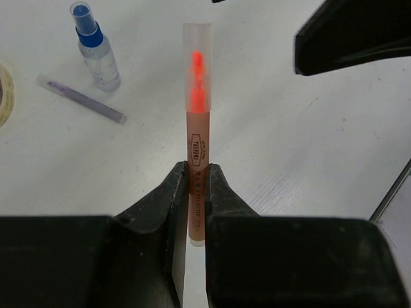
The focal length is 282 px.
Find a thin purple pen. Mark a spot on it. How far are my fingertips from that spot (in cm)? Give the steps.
Where the fingertips would meet: pixel (199, 170), depth ≈ 14.9 cm
Thin purple pen: pixel (82, 97), depth ≈ 34.4 cm
Ahead = object depth - fingertip depth = 34.4 - 14.9 = 19.5 cm
Right of the fingertips ≈ -15.0 cm
Down from the fingertips ≈ -6.7 cm
Straight-line distance = √(ahead² + right² + down²) = √(19.5² + (-15.0)² + (-6.7)²) = 25.5 cm
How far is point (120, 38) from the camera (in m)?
0.386
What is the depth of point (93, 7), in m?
0.395
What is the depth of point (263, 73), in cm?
40.4
